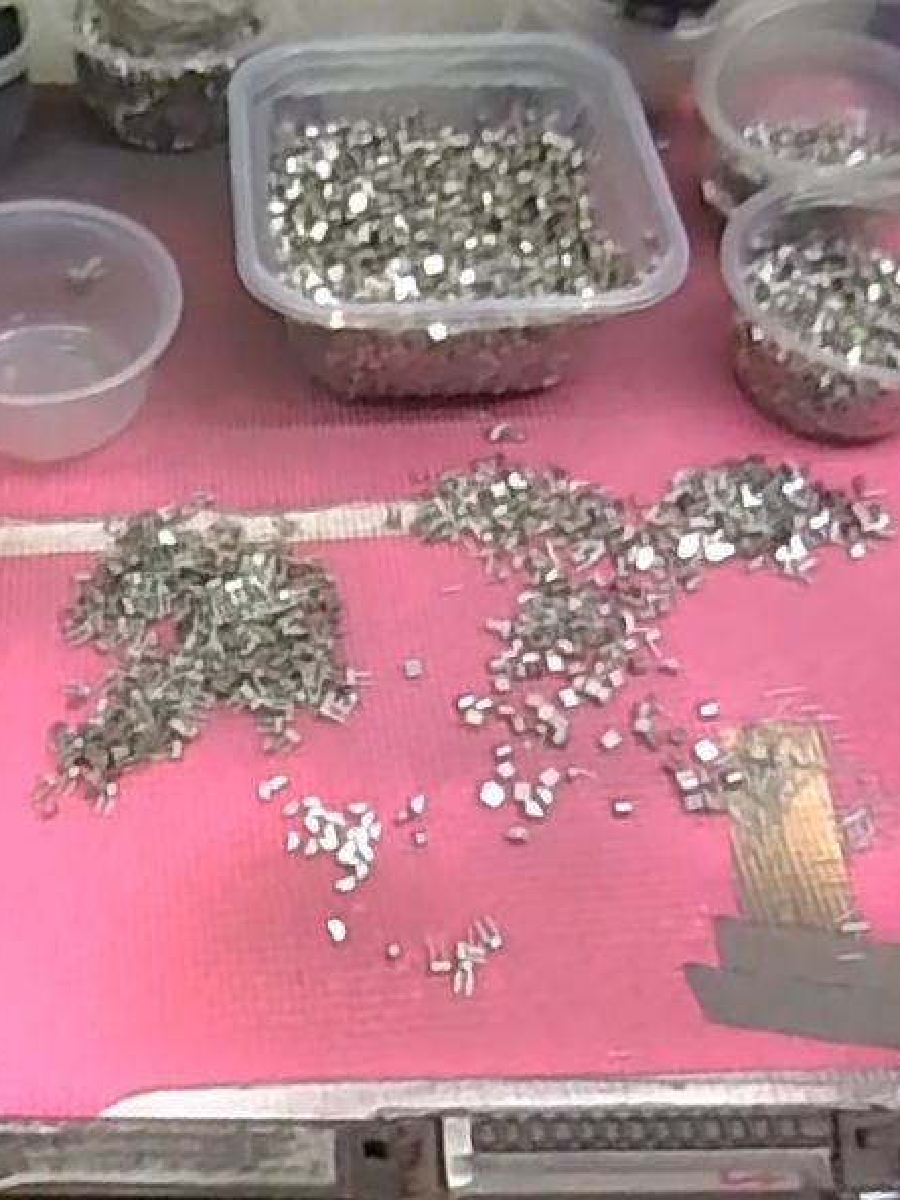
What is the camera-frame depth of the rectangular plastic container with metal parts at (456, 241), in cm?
56.9
